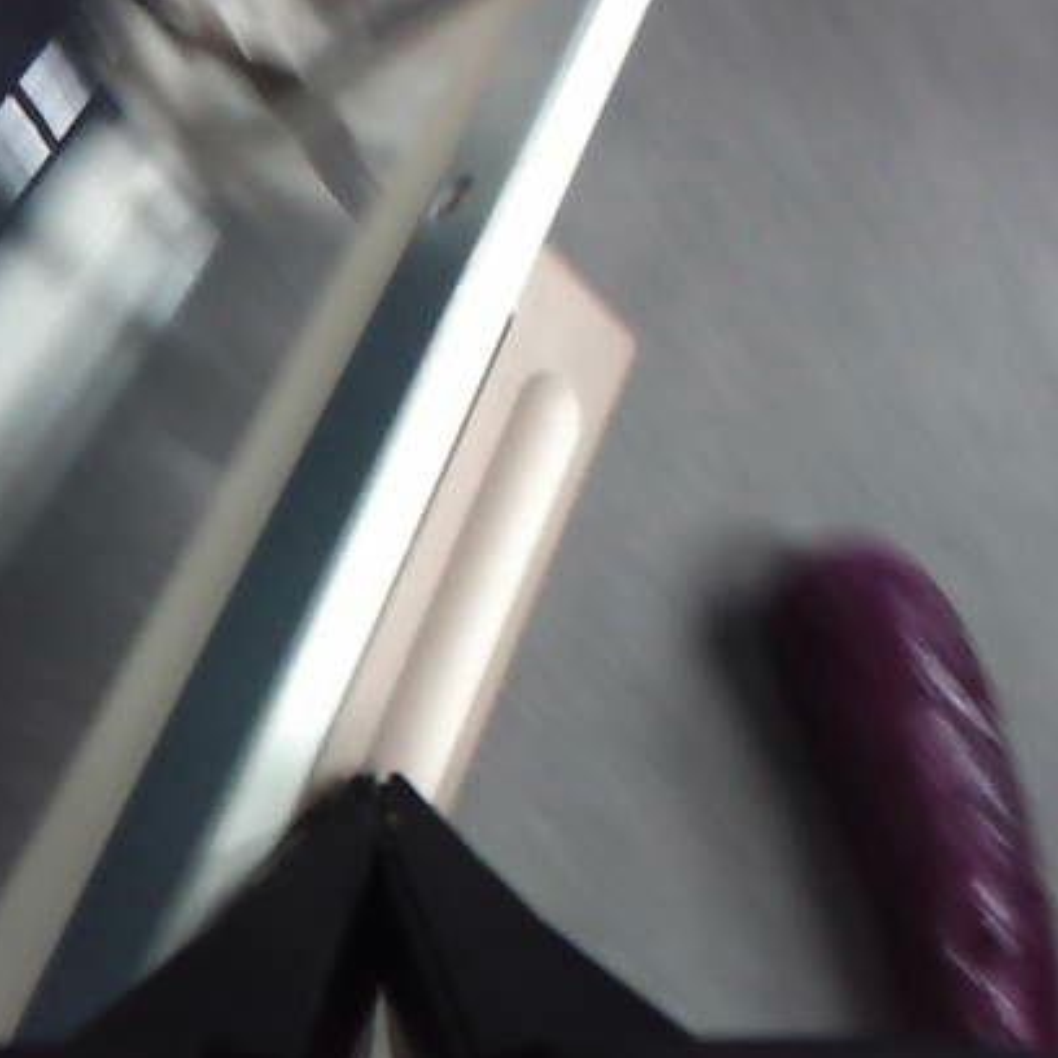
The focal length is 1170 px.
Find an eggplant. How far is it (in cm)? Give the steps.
Location: (869, 652)
Edges: (845, 834), (1013, 771)
Apparent size = √((1013 − 845)² + (834 − 771)²) = 179 px
Actual size ≈ 4.0 cm
Distance from the camera = focal length × actual size ÷ apparent size = 1170 × 4.0 ÷ 179 = 26.1 cm
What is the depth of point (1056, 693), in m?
0.29
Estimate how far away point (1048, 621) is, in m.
0.30
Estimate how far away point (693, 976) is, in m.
0.27
